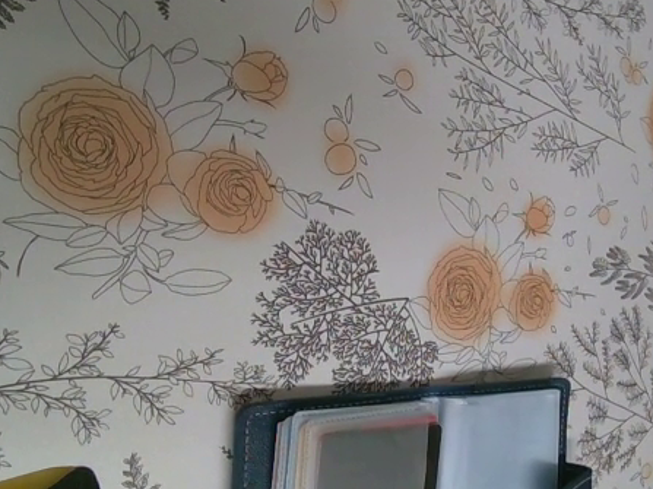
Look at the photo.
[request] What's the distance from my viewpoint to the spot at pixel column 6, row 184?
A) 8 centimetres
B) 16 centimetres
[reply] B)
[request] Let me know how far beyond the spot at pixel column 53, row 9 the spot at pixel column 266, row 237 sits along the viewing direction. A rough figure will do.
[reply] 3 centimetres
[request] Of the two, the spot at pixel column 307, row 348 and the spot at pixel column 637, row 273, which is closest to the camera?
A) the spot at pixel column 637, row 273
B) the spot at pixel column 307, row 348
[reply] B)
[request] Check whether the distance from the camera to the spot at pixel column 348, row 118 is below 31 centimetres.
A) No
B) Yes
[reply] B)
[request] Estimate the real-world distance between the spot at pixel column 266, row 237 and the spot at pixel column 348, row 118.
A) 11 centimetres
B) 5 centimetres
[reply] B)
